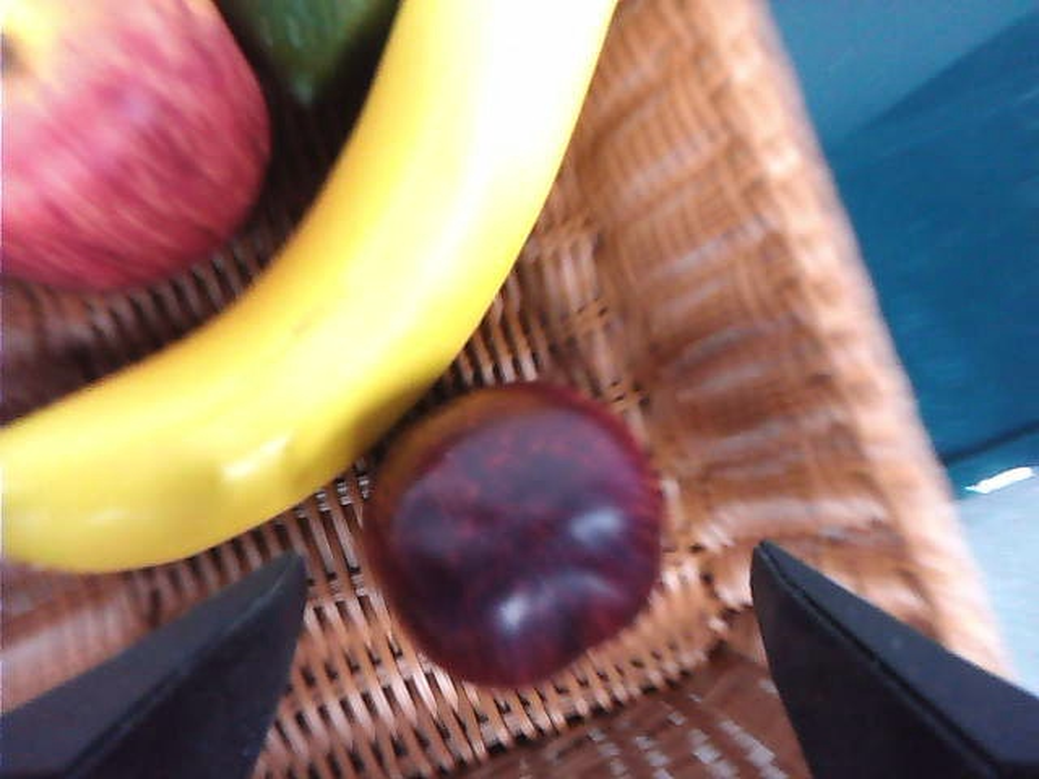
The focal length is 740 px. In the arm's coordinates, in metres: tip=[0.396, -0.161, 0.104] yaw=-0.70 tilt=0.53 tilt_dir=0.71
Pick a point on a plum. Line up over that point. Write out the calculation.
Plum: pixel (520, 533)
Spot straight below the gripper: (536, 566)
Error right in the image ~ -0.003 m
Error up in the image ~ 0.005 m
Image right, in the arm's axes = (cos(yaw), sin(yaw)) = (cos(-0.70), sin(-0.70)) = (0.765, -0.644)
Image up, in the arm's axes = (-sin(yaw), cos(yaw)) = (0.644, 0.765)
Move = error right * image right + error up * image up = -0.003 * (0.765, -0.644) + 0.005 * (0.644, 0.765) = (0.001, 0.006) m
Target = tip + move = (0.396, -0.161) + (0.001, 0.006) = (0.397, -0.155) m
Length of the move = sqrt(0.001**2 + 0.006**2) = 0.006 m
Already lined up (within 0.02 m)? 0.006 < 0.02, so yes
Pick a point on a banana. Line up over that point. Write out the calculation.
Banana: pixel (349, 310)
Spot straight below the gripper: (536, 566)
Error right in the image ~ -0.036 m
Error up in the image ~ 0.048 m
Image right, in the arm's axes = (cos(yaw), sin(yaw)) = (cos(-0.70), sin(-0.70)) = (0.765, -0.644)
Image up, in the arm's axes = (-sin(yaw), cos(yaw)) = (0.644, 0.765)
Move = error right * image right + error up * image up = -0.036 * (0.765, -0.644) + 0.048 * (0.644, 0.765) = (0.003, 0.060) m
Target = tip + move = (0.396, -0.161) + (0.003, 0.060) = (0.399, -0.101) m
Length of the move = sqrt(0.003**2 + 0.060**2) = 0.060 m
Already lined up (within 0.02 m)? 0.060 >= 0.02, so no
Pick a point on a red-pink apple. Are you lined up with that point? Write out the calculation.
Red-pink apple: pixel (122, 146)
Spot straight below the gripper: (536, 566)
Error right in the image ~ -0.071 m
Error up in the image ~ 0.071 m
Image right, in the arm's axes = (cos(yaw), sin(yaw)) = (cos(-0.70), sin(-0.70)) = (0.765, -0.644)
Image up, in the arm's axes = (-sin(yaw), cos(yaw)) = (0.644, 0.765)
Move = error right * image right + error up * image up = -0.071 * (0.765, -0.644) + 0.071 * (0.644, 0.765) = (-0.009, 0.100) m
Target = tip + move = (0.396, -0.161) + (-0.009, 0.100) = (0.387, -0.061) m
Length of the move = sqrt((-0.009)**2 + 0.100**2) = 0.100 m
Lined up (within 0.02 m)? 0.100 >= 0.02, so no
